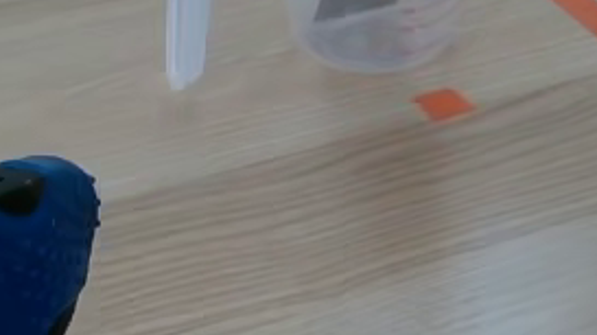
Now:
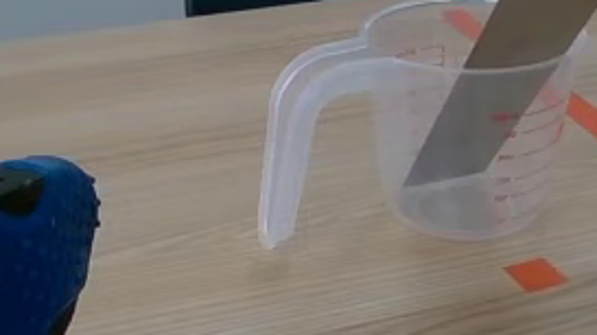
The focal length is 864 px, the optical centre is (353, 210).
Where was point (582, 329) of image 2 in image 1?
[484, 155]
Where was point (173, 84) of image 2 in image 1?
out of view
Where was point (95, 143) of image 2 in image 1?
out of view
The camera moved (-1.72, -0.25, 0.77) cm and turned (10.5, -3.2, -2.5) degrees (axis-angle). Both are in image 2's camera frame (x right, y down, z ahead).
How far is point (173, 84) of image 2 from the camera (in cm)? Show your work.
Same point in image 1: out of view, so can't triangulate
Estimated depth ≈ 55.1 cm
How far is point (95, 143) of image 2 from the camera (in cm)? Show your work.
Same point in image 1: out of view, so can't triangulate
Estimated depth ≈ 48.0 cm
